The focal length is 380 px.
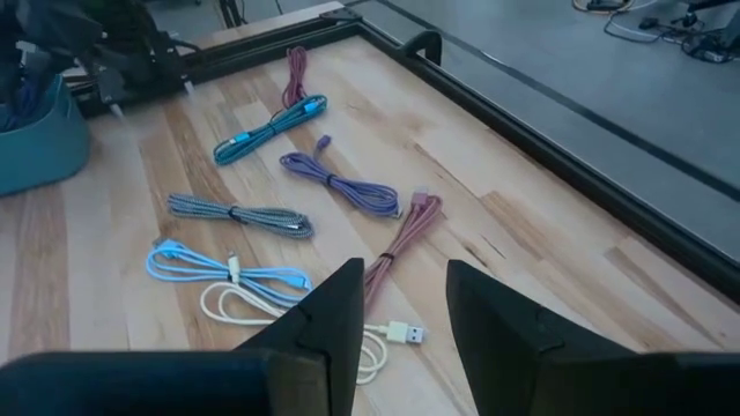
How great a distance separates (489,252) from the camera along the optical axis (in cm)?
35.9

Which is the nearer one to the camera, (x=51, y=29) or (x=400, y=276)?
(x=400, y=276)

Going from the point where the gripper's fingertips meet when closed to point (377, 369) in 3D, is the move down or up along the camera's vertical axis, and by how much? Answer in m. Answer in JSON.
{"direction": "down", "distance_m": 0.103}

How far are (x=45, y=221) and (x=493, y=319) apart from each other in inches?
20.10

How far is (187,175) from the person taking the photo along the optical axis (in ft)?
1.493

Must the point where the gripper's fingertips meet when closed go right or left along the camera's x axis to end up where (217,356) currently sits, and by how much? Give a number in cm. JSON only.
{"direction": "left", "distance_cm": 2.6}

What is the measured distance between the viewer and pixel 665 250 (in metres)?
0.348

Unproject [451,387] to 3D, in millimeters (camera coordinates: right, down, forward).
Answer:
(58, 131, 281)

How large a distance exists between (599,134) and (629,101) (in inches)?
14.17

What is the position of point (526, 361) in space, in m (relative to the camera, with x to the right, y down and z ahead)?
(0.026, 0.025, 0.063)

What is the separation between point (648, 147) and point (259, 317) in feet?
6.519

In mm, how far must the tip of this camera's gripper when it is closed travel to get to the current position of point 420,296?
233

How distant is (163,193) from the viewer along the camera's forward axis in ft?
1.427

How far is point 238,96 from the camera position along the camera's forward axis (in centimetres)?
57.0

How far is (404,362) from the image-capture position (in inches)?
11.62

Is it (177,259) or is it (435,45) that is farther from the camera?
(435,45)

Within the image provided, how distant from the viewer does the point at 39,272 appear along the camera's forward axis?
0.369 metres

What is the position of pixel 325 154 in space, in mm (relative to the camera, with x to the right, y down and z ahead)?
(-58, -69, 468)

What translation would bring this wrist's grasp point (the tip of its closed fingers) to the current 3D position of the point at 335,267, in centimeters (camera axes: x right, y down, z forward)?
(-4.5, 3.5, 24.7)

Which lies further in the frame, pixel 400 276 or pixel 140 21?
pixel 140 21

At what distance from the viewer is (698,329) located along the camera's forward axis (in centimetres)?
30.0

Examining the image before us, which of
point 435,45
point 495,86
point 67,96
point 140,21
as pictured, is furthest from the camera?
point 495,86

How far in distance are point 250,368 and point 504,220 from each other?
0.377 meters

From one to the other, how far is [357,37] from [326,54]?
80 millimetres

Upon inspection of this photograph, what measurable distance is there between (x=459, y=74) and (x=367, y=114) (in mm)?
1908

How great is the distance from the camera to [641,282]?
1.085ft

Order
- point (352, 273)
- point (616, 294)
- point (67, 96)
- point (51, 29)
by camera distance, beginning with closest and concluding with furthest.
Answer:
point (352, 273) < point (616, 294) < point (51, 29) < point (67, 96)
